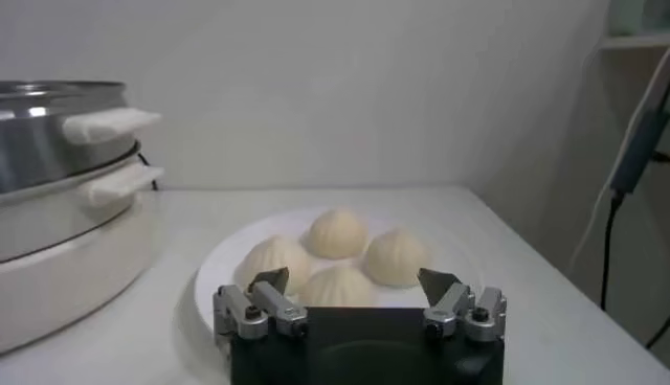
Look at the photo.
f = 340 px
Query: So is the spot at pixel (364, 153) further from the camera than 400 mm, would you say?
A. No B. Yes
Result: B
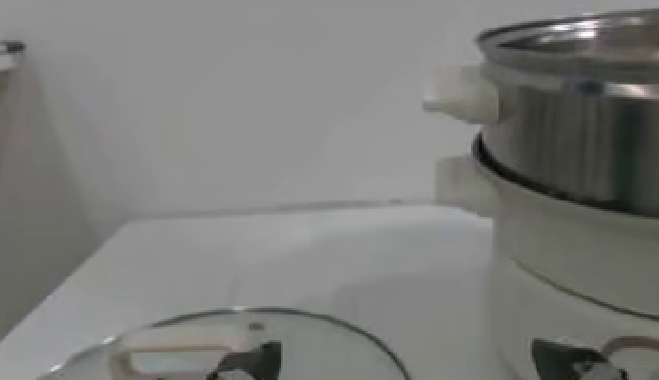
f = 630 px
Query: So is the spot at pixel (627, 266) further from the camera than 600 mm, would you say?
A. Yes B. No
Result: B
